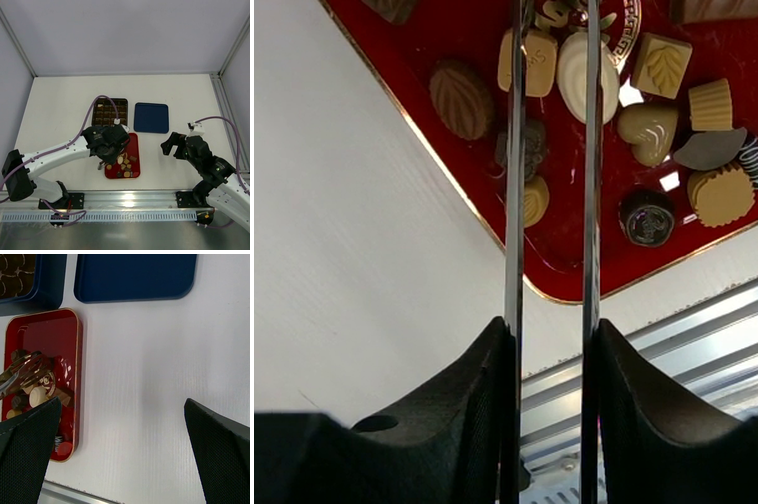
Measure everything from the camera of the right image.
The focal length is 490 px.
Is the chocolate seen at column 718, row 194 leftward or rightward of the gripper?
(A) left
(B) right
(B) right
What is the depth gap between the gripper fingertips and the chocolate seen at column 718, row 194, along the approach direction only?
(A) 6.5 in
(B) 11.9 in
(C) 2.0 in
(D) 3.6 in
(D) 3.6 in
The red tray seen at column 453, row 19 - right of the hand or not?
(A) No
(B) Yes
(A) No
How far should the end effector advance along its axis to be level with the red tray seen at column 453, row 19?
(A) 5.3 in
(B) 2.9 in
(A) 5.3 in
